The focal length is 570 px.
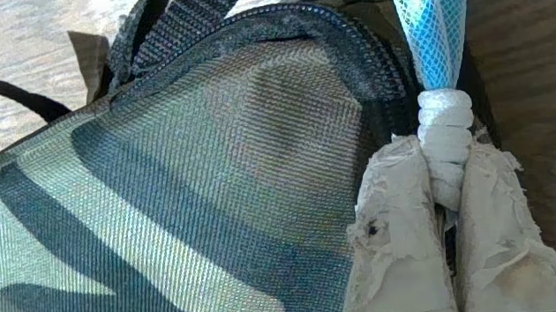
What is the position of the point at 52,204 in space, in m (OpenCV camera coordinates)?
(-0.069, 0.016, 0.195)

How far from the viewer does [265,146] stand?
15.3 cm

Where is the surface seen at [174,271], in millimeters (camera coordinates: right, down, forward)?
(-31, 36, 185)

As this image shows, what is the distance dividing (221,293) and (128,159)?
0.048m

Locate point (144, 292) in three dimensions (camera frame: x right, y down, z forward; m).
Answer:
(-0.042, 0.045, 0.194)

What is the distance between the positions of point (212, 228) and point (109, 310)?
0.191 feet

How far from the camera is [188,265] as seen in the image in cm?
18.1

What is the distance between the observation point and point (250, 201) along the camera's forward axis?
0.530ft

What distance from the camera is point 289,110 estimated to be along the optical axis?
0.147 m

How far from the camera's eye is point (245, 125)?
0.153 meters

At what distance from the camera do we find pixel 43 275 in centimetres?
21.0

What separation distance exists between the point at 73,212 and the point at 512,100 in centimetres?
21.5

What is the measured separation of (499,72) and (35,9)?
272 millimetres

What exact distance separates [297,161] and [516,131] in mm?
190

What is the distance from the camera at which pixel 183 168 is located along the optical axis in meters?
0.168

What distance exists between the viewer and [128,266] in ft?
0.633

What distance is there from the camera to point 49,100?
15.66 inches

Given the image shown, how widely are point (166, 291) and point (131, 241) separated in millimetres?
19
